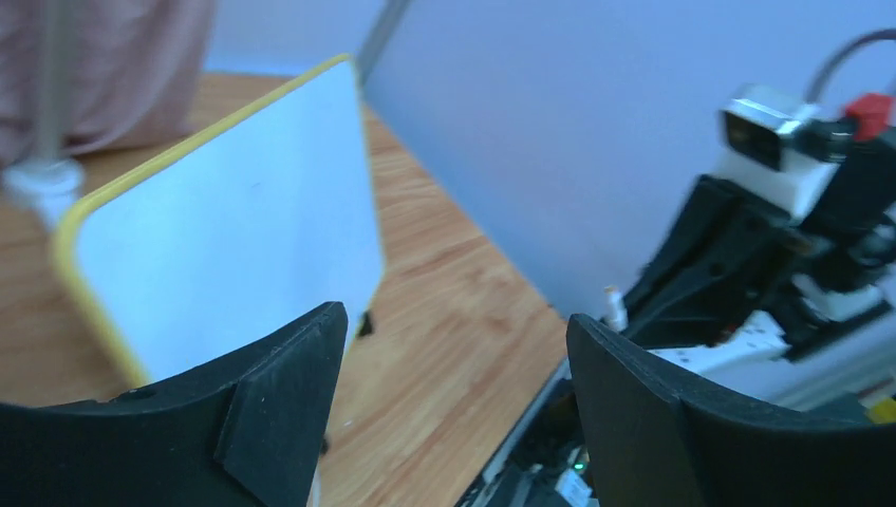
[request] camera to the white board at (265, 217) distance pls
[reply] about 32.4 centimeters
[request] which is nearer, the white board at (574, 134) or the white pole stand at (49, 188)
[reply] the white pole stand
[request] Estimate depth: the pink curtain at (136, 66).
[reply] about 42.0 centimeters
